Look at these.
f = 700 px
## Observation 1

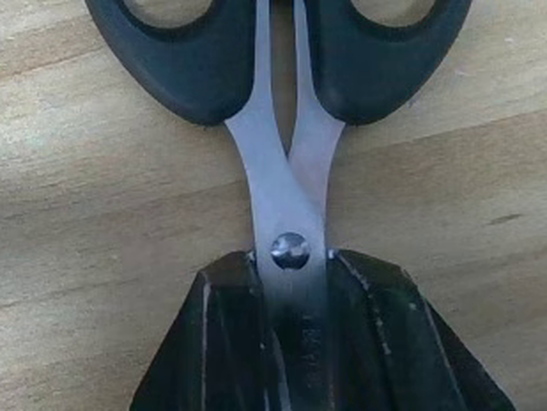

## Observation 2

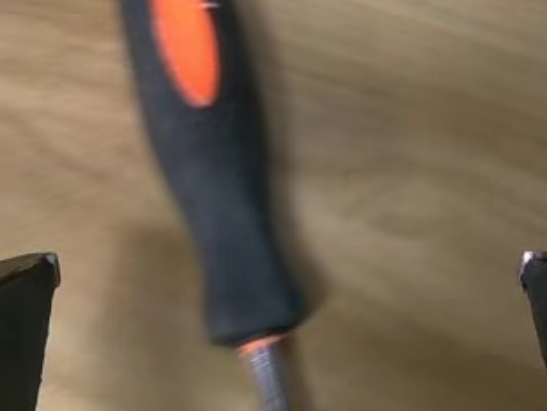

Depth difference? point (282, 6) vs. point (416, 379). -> The gap is 1.3 inches.
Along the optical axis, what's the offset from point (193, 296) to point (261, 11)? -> 1.0 inches more distance.
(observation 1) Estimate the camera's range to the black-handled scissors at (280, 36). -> 4.6 inches.
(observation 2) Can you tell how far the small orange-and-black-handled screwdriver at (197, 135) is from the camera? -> The small orange-and-black-handled screwdriver at (197, 135) sits about 5.0 inches away.
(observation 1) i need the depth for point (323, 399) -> It's about 3.9 inches away.
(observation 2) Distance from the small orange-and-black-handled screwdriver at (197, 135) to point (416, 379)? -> I'd say 2.3 inches.
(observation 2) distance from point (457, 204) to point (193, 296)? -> Roughly 2.2 inches.
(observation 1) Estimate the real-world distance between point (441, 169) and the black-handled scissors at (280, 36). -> Around 1.4 inches, point to point.
